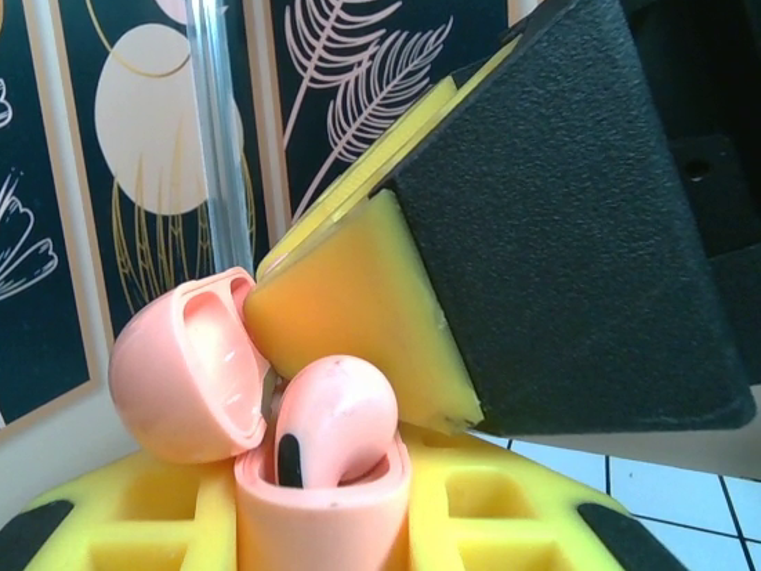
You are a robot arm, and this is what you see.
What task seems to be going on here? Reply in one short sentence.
The gripper seems to be putting an earbud into its case or taking it out.
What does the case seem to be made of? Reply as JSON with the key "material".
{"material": "plastic"}
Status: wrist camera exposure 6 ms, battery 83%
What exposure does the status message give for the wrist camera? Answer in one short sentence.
The wrist camera exposure is 6 ms.
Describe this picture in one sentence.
A close-up from a gripper camera shows a pink earbud sitting in its open pink case between yellow and black gripper parts, with dark botanical-patterned panels behind.
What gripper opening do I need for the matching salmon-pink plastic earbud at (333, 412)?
1.4 cm
